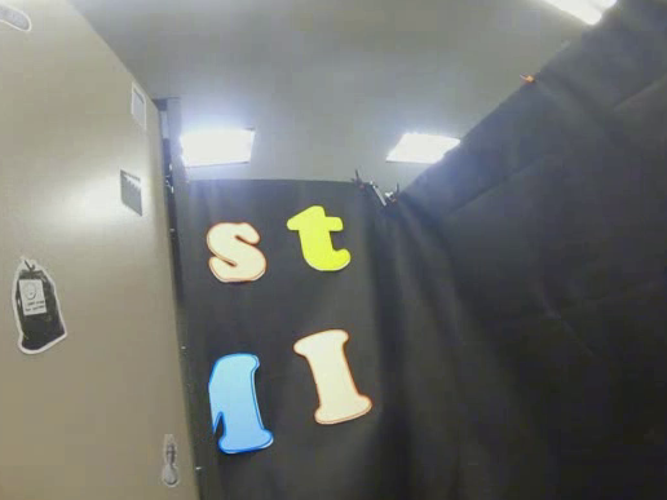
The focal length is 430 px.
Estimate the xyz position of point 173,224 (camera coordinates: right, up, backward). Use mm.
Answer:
(-166, 35, -415)

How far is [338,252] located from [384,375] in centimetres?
51.3

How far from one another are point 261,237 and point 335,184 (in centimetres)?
47.9

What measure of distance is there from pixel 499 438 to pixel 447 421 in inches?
6.84

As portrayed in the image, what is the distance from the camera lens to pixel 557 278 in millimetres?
863

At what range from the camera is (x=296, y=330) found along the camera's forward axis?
118.0 centimetres

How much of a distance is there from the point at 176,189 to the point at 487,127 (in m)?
1.04

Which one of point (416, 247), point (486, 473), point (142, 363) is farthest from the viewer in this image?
point (416, 247)

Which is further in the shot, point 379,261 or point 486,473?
point 379,261

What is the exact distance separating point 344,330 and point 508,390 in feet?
1.76

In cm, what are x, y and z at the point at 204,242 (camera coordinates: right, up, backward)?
(-42.0, 3.5, -131.9)

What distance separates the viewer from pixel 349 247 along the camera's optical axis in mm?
1478

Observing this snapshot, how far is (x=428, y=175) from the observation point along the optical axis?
1.42m

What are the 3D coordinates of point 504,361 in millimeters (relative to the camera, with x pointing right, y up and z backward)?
(451, -280, -950)

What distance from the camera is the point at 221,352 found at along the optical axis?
105.2cm

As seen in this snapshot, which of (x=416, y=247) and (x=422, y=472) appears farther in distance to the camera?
(x=416, y=247)

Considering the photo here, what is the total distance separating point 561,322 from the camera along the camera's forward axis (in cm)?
82.7

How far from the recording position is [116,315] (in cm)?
24.3

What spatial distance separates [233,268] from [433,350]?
677 millimetres

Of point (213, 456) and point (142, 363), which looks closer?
point (142, 363)

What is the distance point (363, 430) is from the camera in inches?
39.76

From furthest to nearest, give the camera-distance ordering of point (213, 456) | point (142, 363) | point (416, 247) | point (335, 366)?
point (416, 247) > point (335, 366) > point (213, 456) > point (142, 363)

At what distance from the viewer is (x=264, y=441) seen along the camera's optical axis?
89.1 centimetres
